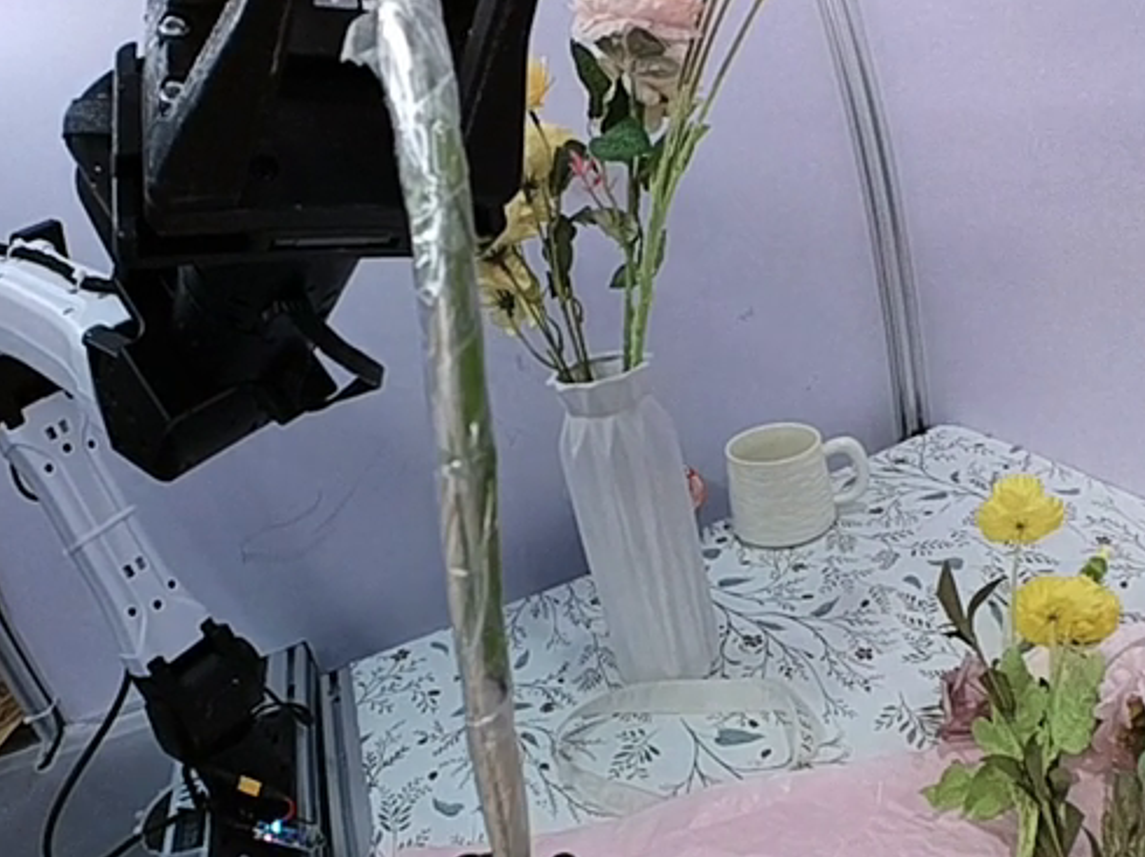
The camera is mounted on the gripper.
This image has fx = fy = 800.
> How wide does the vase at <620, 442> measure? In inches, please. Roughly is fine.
3 inches
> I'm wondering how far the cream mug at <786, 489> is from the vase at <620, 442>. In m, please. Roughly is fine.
0.25 meters
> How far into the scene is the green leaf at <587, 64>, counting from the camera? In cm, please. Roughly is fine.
40 centimeters
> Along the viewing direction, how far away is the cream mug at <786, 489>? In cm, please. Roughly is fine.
67 centimeters
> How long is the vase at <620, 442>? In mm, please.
235 millimeters
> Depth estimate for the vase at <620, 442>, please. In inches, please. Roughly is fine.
19 inches
